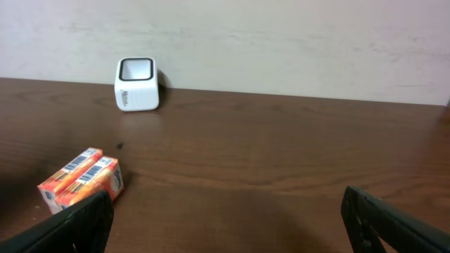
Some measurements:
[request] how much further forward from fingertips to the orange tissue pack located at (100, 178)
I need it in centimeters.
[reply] Roughly 14 cm ahead of the tips.
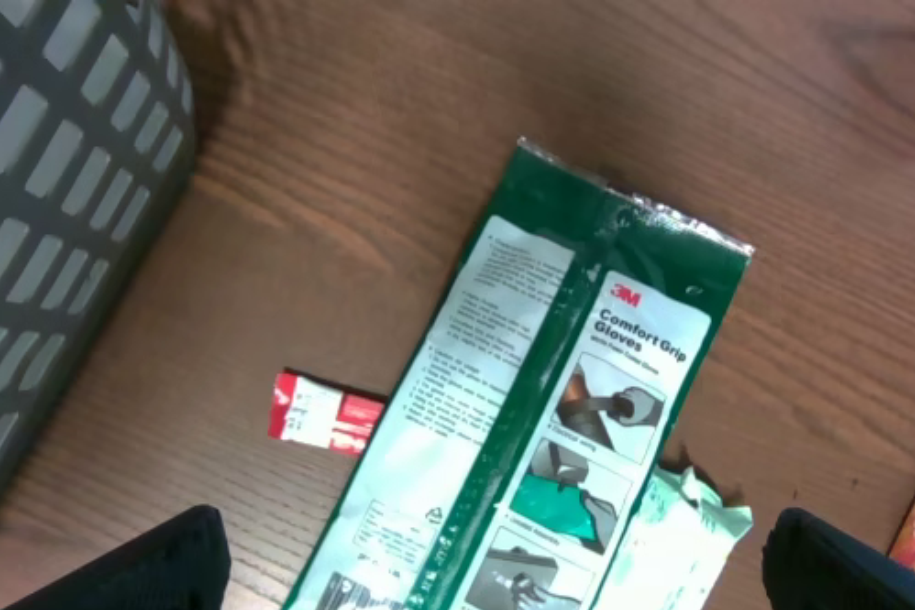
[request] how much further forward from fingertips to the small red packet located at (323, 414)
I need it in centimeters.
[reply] Roughly 18 cm ahead of the tips.
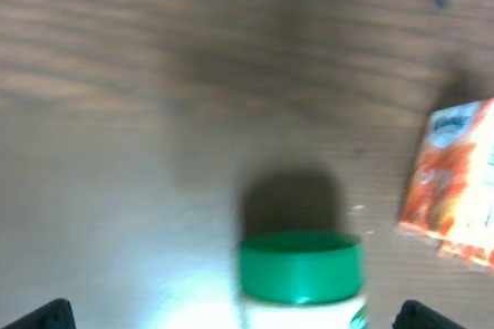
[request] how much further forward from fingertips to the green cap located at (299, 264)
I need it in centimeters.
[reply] Roughly 6 cm ahead of the tips.
